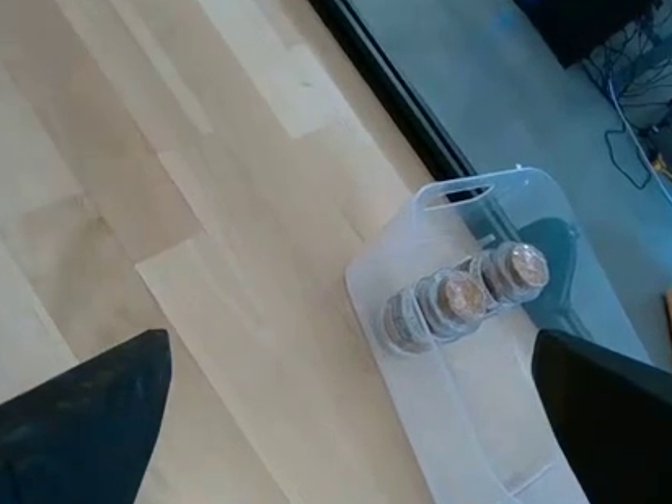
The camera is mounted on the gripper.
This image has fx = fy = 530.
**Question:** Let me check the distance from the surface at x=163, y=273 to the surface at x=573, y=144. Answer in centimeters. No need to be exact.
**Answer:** approx 248 centimeters

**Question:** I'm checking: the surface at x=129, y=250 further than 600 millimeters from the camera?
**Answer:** No.

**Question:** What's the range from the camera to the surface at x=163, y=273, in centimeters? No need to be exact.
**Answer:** Maybe 28 centimeters.

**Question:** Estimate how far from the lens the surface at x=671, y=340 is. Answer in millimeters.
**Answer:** I'd say 2201 millimeters.

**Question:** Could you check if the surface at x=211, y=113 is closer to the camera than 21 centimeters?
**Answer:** No.

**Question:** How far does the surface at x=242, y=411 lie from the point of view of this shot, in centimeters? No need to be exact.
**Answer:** Close to 27 centimeters.

